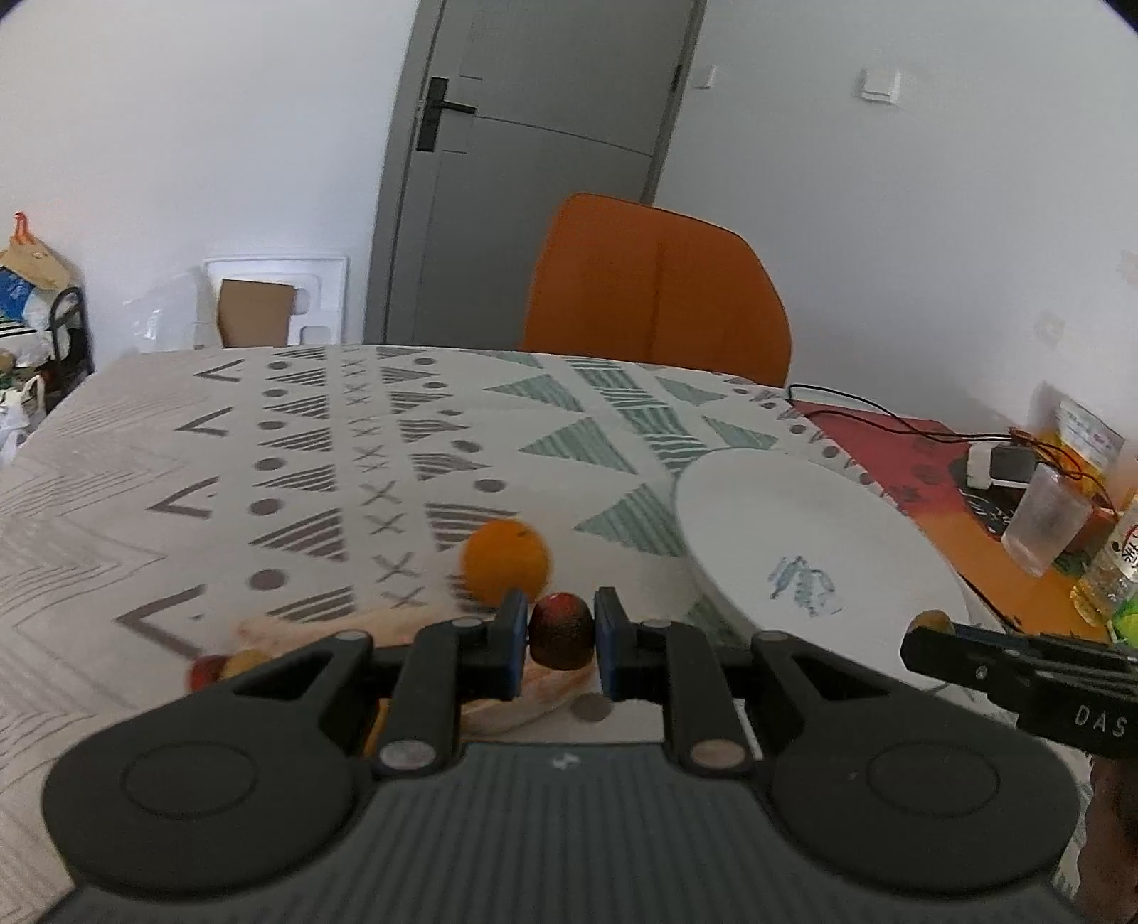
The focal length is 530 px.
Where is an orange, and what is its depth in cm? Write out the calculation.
Position in the image: (503, 556)
Endpoints: (463, 568), (548, 554)
Size in pixels = sqrt((548 - 463)^2 + (568 - 554)^2) = 86 px
Physical size ≈ 3.9 cm
Distance from the camera = focal length * physical size / size in pixels = 530 * 3.9 / 86 = 24.0 cm
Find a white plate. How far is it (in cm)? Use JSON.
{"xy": [791, 546], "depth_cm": 32.5}
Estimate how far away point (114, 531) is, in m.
0.203
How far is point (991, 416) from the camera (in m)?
0.695
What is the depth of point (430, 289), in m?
1.572
